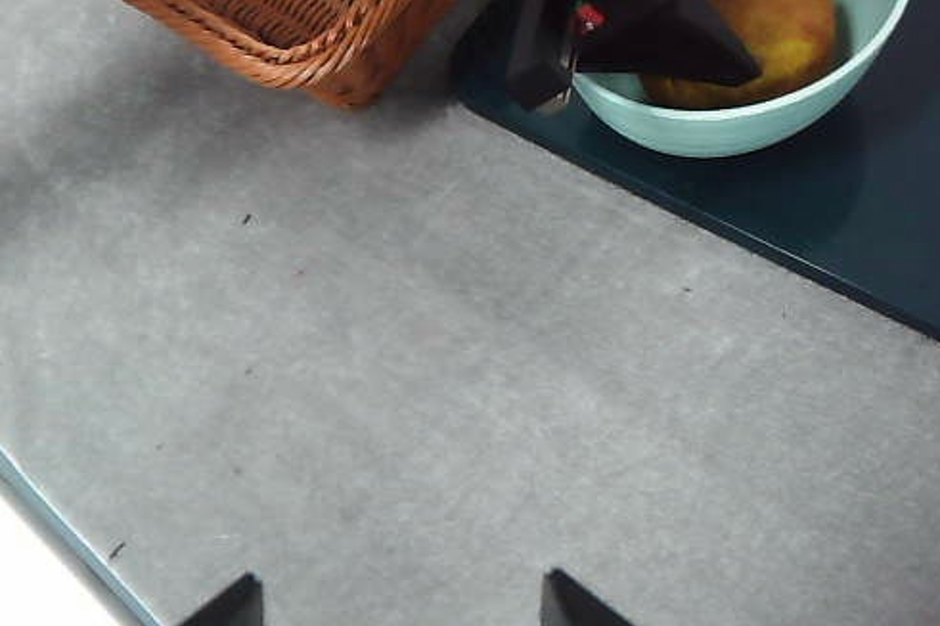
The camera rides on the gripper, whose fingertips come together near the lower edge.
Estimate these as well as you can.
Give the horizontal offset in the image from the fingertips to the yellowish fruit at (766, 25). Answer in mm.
126mm right.

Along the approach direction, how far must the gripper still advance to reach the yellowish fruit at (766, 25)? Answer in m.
Approximately 0.218m.

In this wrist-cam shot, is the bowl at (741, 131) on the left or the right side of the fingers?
Right.

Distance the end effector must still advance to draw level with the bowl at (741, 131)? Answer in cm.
Approximately 20.0cm.

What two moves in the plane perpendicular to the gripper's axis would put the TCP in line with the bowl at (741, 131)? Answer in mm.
115mm right / 49mm up.

